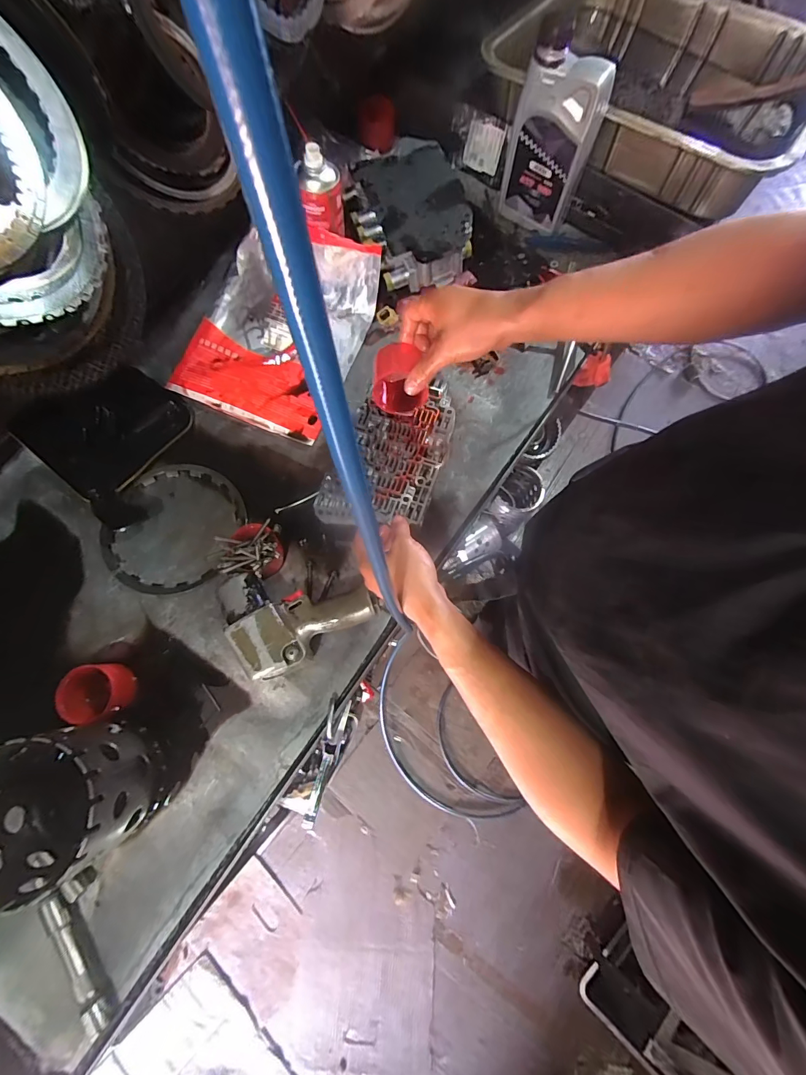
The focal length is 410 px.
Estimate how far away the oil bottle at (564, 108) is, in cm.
58.6
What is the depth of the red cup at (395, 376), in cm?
48.6
